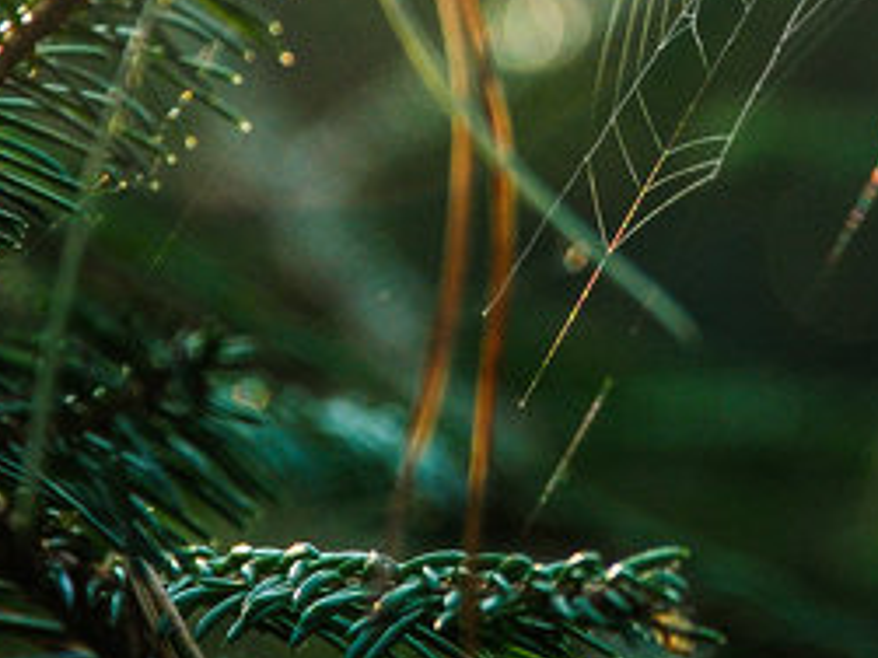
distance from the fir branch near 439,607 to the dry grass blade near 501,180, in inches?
2.1 inches
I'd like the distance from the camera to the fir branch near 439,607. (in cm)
19.7 centimetres
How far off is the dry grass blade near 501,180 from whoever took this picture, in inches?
9.5 inches
